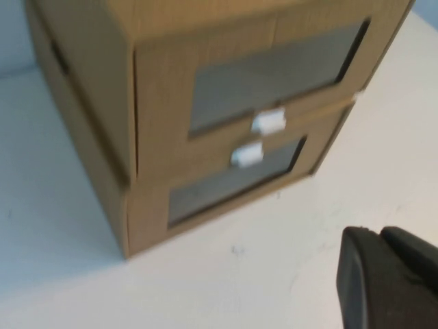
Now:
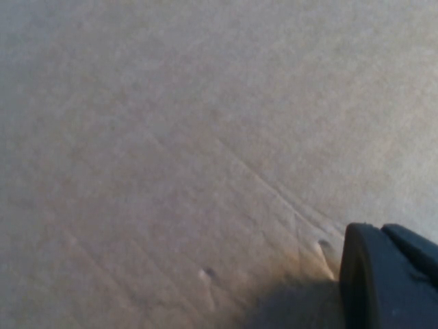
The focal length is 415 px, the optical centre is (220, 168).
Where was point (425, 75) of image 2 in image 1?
out of view
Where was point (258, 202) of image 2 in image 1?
out of view
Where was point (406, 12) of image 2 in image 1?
out of view
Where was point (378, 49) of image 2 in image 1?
out of view
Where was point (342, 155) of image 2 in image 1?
out of view
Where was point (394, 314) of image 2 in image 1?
on the gripper
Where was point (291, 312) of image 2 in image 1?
out of view
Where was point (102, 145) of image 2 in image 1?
out of view
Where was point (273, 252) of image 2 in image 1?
out of view
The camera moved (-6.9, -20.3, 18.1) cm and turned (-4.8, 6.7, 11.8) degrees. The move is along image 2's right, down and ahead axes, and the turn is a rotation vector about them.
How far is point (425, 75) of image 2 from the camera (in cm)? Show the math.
In image 1: out of view, so can't triangulate
Depth ≈ 13.6 cm
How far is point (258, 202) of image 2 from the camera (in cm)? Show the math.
In image 1: out of view, so can't triangulate
Depth ≈ 9.9 cm
